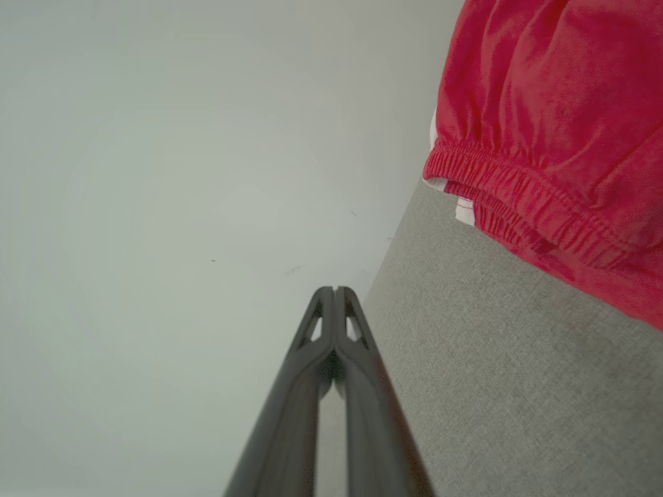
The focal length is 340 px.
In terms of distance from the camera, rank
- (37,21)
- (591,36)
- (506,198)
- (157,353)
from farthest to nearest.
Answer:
(157,353) → (37,21) → (506,198) → (591,36)

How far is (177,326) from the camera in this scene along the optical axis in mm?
573

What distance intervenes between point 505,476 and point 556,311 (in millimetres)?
87

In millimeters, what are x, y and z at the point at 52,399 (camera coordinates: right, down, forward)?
(-494, 268, 592)

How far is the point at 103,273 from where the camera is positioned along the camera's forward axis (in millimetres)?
531

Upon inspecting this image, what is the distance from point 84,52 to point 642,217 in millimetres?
589

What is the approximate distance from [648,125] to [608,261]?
0.141 ft

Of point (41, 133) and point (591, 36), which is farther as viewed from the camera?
point (41, 133)

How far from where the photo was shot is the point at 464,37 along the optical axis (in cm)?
16.3

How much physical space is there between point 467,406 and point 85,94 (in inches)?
22.41

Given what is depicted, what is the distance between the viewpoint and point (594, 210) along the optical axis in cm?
10.2

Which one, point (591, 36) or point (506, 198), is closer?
point (591, 36)

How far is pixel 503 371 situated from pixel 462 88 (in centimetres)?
15.0

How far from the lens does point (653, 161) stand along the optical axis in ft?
0.29

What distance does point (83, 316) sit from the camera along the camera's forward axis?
55.1 centimetres

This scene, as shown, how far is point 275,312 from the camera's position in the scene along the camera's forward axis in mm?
587

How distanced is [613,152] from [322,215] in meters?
0.45

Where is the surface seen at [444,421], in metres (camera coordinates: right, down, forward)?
(0.075, 0.116, 0.225)

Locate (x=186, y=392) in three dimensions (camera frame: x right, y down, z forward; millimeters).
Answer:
(-265, 262, 618)

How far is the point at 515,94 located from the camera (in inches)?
4.91

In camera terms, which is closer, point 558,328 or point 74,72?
point 558,328

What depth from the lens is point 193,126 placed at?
0.48 metres

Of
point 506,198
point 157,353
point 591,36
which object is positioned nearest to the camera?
point 591,36
